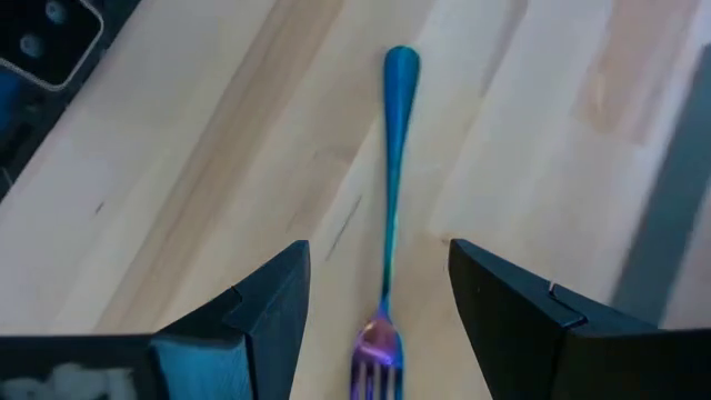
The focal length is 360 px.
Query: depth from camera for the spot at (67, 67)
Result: 16.2 centimetres
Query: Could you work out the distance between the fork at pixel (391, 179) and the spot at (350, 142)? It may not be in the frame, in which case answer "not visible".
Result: 2.8 centimetres
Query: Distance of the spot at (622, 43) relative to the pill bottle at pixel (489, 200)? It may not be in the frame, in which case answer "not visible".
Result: not visible
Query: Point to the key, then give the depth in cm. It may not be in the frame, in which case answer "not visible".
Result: not visible
